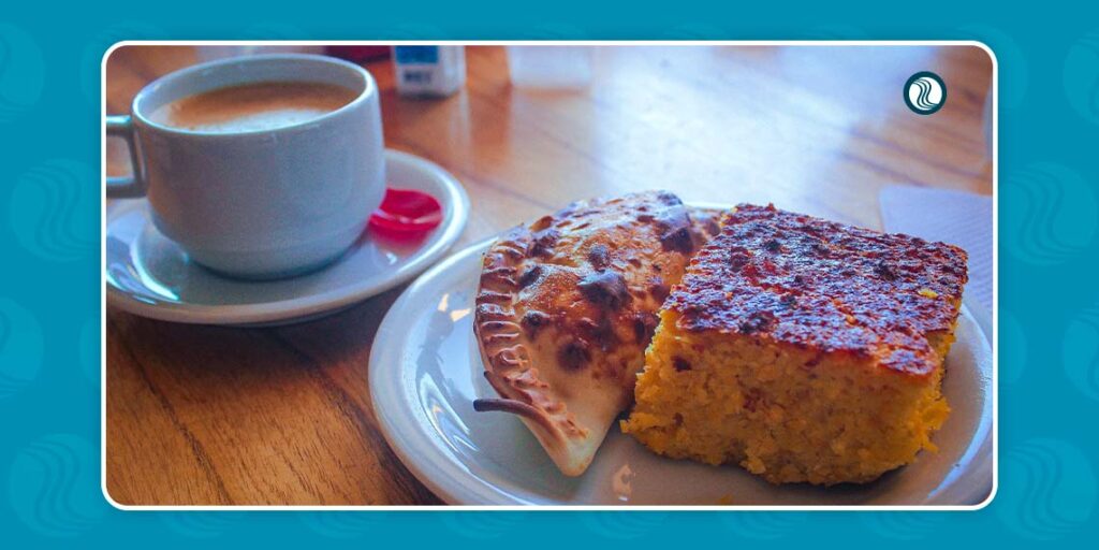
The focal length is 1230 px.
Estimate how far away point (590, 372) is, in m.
0.354
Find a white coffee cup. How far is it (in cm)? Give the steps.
Pixel: (259, 171)
Opposite edges: (108, 177), (383, 171)
Size in the image = √((383 − 108)² + (177 − 171)²) = 275 px
Real size ≈ 9.2 cm
Distance from the camera = focal length × real size ÷ size in the image = 1230 × 9.2 ÷ 275 = 41.1 cm
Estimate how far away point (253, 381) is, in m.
0.393
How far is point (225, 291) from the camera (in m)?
0.427
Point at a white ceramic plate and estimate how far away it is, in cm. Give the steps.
Pixel: (620, 468)
Opposite edges: (374, 399), (990, 468)
Size in the image = √((990 − 374)² + (468 − 399)²) = 620 px
Real size ≈ 17.6 cm
Distance from the camera = focal length × real size ÷ size in the image = 1230 × 17.6 ÷ 620 = 34.9 cm
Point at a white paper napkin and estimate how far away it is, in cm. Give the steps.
Pixel: (948, 228)
Opposite edges: (890, 186), (992, 265)
Size in the image = √((992 − 890)² + (265 − 186)²) = 129 px
Real size ≈ 4.5 cm
Distance from the camera = focal length × real size ÷ size in the image = 1230 × 4.5 ÷ 129 = 42.9 cm
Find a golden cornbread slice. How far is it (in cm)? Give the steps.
Pixel: (804, 350)
Opposite edges: (623, 422), (958, 304)
Size in the image = √((958 − 623)² + (422 − 304)²) = 355 px
Real size ≈ 10.0 cm
Distance from the camera = focal length × real size ÷ size in the image = 1230 × 10.0 ÷ 355 = 34.6 cm
